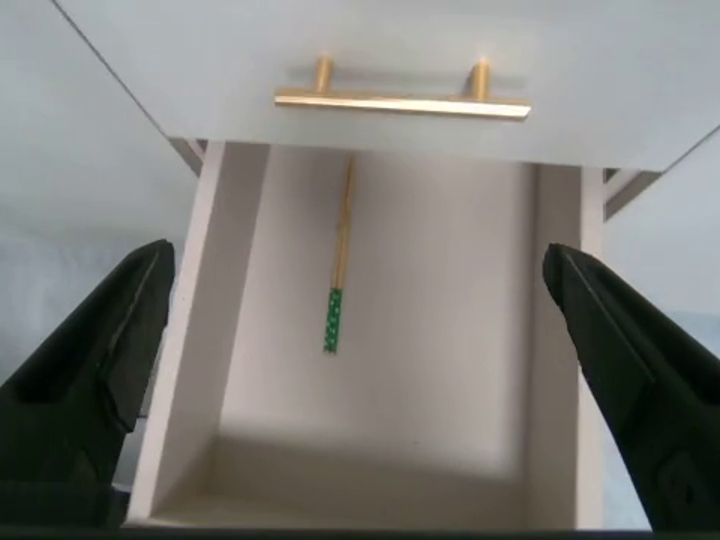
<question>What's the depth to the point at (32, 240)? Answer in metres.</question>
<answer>0.798 meters</answer>
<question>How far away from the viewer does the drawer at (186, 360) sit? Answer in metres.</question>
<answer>0.401 meters</answer>
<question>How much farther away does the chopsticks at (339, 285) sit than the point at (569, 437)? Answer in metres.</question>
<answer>0.148 meters</answer>
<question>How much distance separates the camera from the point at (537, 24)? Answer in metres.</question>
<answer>0.252 meters</answer>
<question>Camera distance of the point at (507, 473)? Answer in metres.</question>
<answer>0.488 meters</answer>
